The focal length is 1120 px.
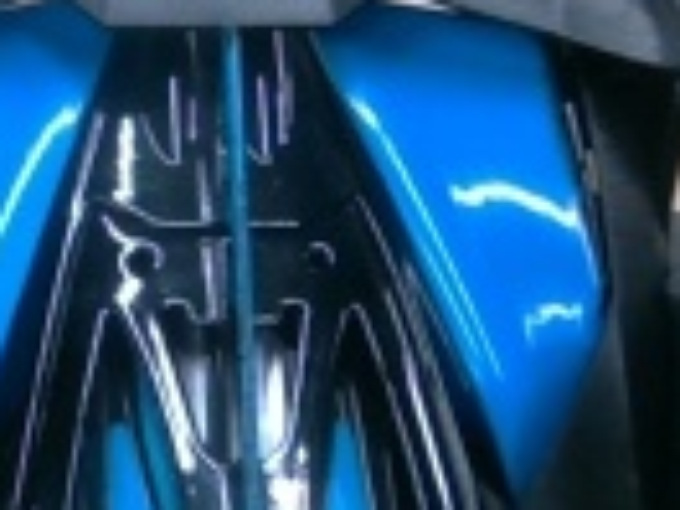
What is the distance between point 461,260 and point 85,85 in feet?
0.092

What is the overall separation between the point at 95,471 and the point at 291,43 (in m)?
0.032

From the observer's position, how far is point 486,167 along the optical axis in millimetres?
79

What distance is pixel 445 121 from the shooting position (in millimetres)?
79

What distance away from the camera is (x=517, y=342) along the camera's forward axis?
3.11 inches

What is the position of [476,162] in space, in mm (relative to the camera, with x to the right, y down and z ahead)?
(9, -6, 79)

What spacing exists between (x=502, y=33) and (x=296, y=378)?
28 millimetres

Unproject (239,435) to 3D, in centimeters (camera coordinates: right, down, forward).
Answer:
(-0.7, 1.2, 7.5)

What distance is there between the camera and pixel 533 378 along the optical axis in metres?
0.079

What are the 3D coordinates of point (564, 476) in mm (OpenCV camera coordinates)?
(14, 15, 79)

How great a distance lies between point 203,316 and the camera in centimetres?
7.6

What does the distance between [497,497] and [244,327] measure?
0.020m

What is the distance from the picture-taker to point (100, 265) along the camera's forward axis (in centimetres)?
7.5

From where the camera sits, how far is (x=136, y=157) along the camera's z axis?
0.077 metres

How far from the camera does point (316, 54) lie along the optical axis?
3.08 inches

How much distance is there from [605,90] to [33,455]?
0.153 ft

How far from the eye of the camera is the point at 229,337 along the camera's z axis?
76mm
